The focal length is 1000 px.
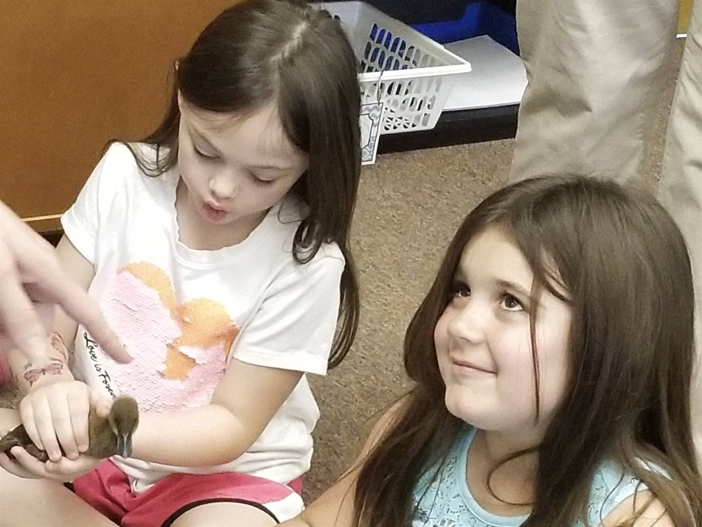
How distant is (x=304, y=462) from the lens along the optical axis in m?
1.06

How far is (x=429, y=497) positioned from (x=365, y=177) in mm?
1009

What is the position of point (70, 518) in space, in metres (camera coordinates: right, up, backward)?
(-0.26, -0.24, -0.95)

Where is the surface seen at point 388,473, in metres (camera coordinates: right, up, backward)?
(0.04, -0.20, -0.94)

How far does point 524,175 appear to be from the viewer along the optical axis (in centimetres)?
130

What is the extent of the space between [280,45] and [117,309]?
313 millimetres

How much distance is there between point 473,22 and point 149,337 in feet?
5.01

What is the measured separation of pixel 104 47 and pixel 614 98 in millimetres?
678

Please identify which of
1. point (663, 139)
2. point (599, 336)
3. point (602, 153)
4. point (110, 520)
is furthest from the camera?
point (663, 139)

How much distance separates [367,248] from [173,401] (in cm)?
69

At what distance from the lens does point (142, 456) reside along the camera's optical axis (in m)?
0.91

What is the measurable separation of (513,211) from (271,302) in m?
0.28

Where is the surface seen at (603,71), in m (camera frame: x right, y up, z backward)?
(0.29, 0.22, -1.16)

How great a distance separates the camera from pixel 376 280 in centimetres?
157

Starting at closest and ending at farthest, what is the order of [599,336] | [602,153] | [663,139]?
[599,336], [602,153], [663,139]

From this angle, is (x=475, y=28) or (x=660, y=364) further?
(x=475, y=28)

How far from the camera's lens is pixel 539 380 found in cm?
79

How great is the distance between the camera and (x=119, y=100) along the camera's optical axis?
141 cm

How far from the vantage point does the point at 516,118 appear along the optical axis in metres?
2.03

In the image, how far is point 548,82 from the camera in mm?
1230

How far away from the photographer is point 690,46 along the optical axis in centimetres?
105

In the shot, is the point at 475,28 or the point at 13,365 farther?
the point at 475,28

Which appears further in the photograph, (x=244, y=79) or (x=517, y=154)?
(x=517, y=154)
